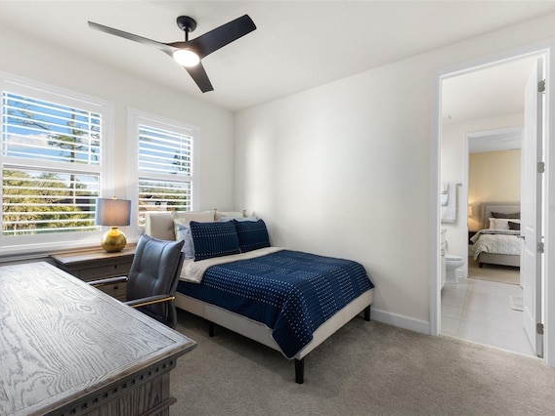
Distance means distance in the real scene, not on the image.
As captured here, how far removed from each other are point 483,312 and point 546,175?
1819 mm

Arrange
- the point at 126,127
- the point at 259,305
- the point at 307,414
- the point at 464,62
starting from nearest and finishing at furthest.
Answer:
the point at 307,414
the point at 259,305
the point at 464,62
the point at 126,127

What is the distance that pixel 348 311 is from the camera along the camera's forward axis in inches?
98.5

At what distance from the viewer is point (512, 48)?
7.53 feet

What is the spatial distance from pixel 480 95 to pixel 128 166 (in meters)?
4.53

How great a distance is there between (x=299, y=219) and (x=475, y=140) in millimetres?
4357

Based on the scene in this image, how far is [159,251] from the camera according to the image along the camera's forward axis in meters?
1.72

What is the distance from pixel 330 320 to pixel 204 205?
8.23 ft

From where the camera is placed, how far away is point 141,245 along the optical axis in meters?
1.86

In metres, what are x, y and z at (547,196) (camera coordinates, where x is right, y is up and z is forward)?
(2.07, 0.09, 2.16)

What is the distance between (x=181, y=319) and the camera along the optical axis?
9.50 feet

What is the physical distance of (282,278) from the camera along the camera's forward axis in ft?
7.28

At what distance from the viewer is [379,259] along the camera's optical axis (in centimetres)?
296

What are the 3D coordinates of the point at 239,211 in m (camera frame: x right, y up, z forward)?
(-0.60, -0.05, 4.34)

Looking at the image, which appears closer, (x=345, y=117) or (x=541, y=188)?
(x=541, y=188)

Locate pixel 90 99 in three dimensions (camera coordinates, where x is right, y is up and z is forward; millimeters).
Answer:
(-1954, 1135, 2822)

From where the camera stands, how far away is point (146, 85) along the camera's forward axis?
10.8 ft

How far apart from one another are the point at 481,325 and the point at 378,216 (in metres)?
1.50

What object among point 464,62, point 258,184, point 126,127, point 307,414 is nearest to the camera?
point 307,414

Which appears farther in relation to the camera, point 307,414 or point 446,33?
point 446,33

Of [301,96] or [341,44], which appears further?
[301,96]

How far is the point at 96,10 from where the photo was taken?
2111mm

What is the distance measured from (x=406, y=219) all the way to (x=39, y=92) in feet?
12.2
